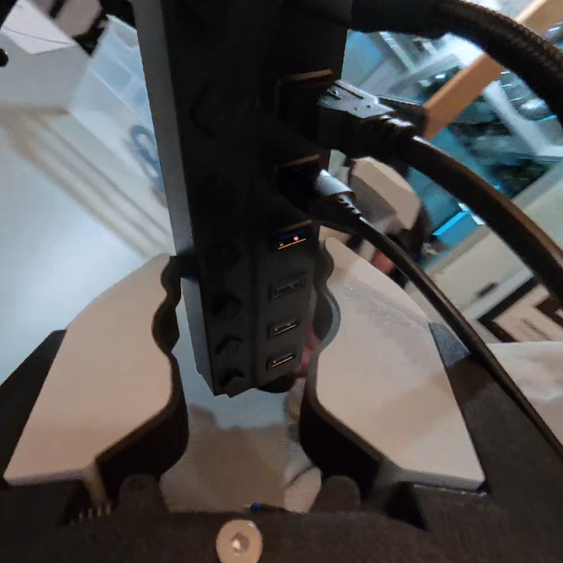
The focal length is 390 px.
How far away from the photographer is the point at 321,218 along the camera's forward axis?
0.345ft

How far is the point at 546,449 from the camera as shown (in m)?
0.070

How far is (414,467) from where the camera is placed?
0.065m

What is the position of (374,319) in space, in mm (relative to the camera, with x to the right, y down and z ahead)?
(21, 9, 96)

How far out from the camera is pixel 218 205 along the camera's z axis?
106mm

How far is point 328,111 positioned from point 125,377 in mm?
71

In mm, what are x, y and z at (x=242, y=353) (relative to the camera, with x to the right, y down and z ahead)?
(-16, 28, 148)

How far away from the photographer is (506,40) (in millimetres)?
58

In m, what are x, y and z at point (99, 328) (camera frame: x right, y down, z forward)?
(-0.044, 0.011, 0.087)

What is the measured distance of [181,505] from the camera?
17.8 centimetres

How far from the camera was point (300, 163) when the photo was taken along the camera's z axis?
0.109 metres

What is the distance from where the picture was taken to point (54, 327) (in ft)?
0.618

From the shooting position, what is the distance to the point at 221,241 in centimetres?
11.4

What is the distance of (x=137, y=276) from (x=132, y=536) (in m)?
0.070
